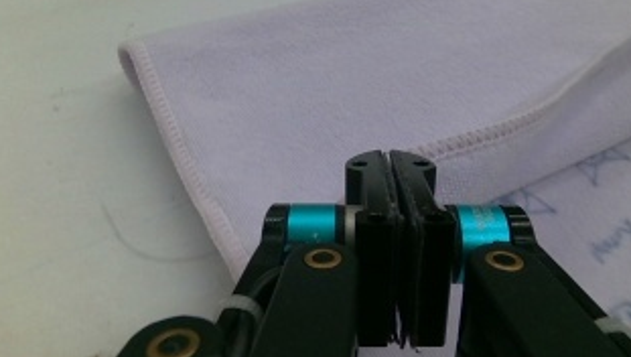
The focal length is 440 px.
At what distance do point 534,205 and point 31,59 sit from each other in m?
0.23

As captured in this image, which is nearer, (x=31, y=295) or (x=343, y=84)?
(x=31, y=295)

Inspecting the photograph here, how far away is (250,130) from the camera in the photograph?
0.574 ft

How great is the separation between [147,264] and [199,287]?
0.80 inches

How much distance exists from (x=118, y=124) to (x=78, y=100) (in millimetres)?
25

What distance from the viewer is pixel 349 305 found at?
6.2 cm

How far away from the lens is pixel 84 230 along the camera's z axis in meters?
0.16

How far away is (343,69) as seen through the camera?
0.20 m

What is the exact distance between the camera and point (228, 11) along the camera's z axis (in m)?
0.24

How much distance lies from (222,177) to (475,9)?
17.6 cm

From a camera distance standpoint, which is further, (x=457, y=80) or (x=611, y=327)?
(x=457, y=80)

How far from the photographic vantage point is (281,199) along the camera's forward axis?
16.0 centimetres

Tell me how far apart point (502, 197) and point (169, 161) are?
0.440ft

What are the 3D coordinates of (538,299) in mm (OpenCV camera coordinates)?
(32, 18, 62)

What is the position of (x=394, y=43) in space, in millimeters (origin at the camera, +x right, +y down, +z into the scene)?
(39, -67, 215)

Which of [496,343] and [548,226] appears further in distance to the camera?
[548,226]

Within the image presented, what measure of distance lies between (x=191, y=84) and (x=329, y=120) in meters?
0.06

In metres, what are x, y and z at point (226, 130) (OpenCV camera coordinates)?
(-0.034, -0.019, 0.174)

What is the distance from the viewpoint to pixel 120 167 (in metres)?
0.17

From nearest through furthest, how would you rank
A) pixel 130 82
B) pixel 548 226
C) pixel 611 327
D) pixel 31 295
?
pixel 611 327 < pixel 31 295 < pixel 548 226 < pixel 130 82

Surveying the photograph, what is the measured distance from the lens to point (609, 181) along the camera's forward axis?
7.20 inches

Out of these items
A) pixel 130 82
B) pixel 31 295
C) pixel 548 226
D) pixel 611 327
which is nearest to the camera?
pixel 611 327

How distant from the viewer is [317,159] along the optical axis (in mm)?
170
